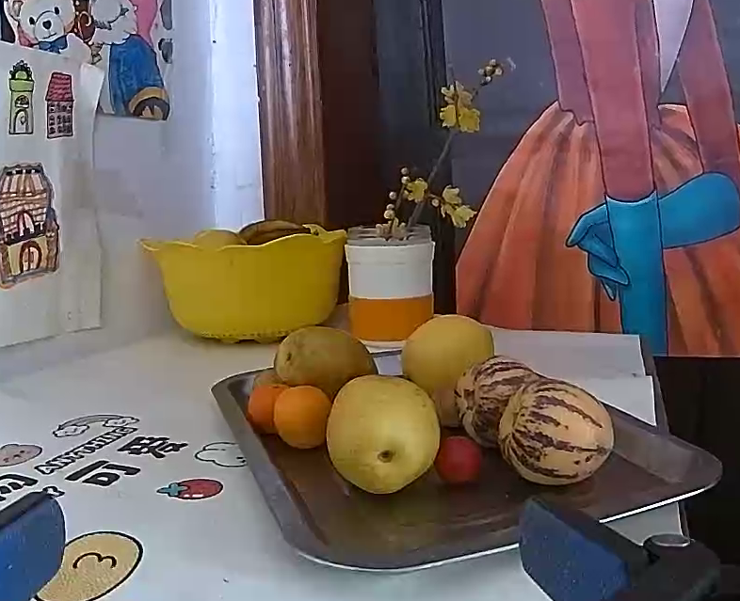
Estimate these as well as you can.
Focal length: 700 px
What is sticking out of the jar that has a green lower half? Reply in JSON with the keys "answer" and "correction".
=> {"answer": "a sprig of yellow flowers", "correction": "the jar's lower half is orange, not green"}
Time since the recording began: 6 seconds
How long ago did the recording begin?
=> 6 seconds
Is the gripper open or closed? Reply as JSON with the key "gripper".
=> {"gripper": "open"}
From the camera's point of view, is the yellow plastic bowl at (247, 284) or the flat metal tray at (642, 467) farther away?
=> yellow plastic bowl
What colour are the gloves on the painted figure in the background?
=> Blue
